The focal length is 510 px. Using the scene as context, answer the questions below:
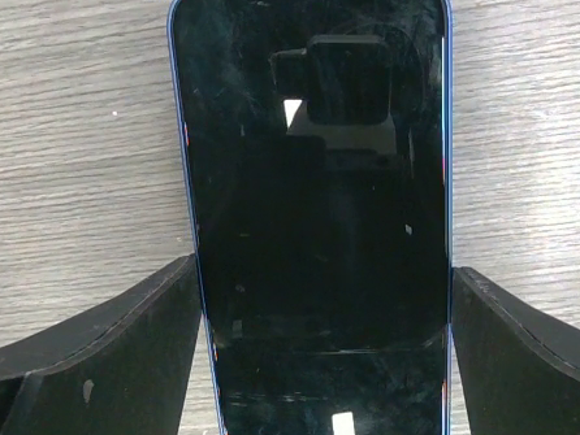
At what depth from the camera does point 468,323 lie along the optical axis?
126 mm

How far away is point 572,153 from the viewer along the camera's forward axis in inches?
6.37

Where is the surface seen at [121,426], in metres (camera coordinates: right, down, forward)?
(-0.031, 0.039, 0.096)

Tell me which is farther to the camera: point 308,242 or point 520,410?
point 308,242

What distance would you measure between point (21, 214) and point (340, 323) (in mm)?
127

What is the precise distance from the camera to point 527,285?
0.173m

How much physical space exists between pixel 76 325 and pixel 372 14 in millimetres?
94

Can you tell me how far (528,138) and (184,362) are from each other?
0.128 meters

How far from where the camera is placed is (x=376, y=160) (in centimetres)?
13.0

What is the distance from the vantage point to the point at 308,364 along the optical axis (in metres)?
0.147

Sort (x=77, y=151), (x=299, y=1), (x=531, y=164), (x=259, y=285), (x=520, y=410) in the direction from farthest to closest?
1. (x=77, y=151)
2. (x=531, y=164)
3. (x=259, y=285)
4. (x=299, y=1)
5. (x=520, y=410)

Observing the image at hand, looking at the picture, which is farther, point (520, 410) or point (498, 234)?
point (498, 234)

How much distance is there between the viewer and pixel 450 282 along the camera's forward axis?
13.9 centimetres

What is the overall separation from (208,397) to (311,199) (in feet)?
0.346

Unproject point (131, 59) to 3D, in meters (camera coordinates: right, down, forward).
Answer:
(-0.053, -0.053, 0.176)

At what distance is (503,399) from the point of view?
0.099 metres

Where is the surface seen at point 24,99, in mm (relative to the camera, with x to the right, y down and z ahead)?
(-92, -41, 185)

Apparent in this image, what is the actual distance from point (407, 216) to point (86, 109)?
119 millimetres

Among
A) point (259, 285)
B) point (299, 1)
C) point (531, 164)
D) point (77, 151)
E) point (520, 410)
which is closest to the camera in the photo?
point (520, 410)

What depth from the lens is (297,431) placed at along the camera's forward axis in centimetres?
15.4

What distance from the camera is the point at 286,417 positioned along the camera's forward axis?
0.153m

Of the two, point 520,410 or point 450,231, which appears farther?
point 450,231

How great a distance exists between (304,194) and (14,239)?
0.123 metres
